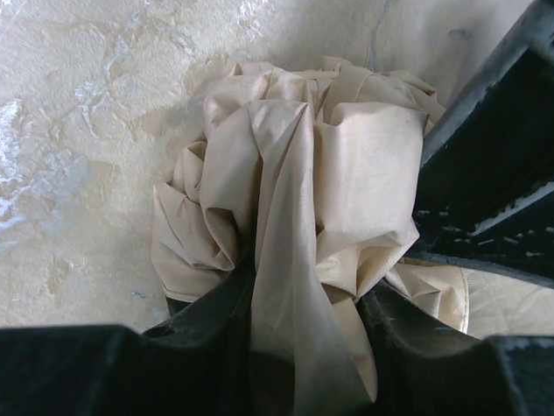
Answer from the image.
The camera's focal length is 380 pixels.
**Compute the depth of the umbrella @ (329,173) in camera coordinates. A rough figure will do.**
4 inches

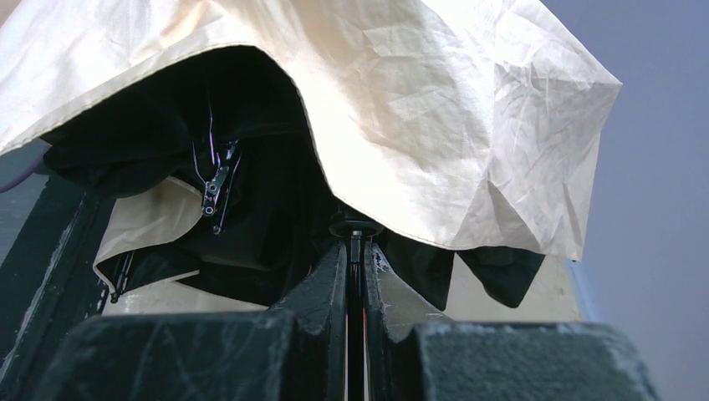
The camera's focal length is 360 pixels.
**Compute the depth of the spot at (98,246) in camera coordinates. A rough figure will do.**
18 inches

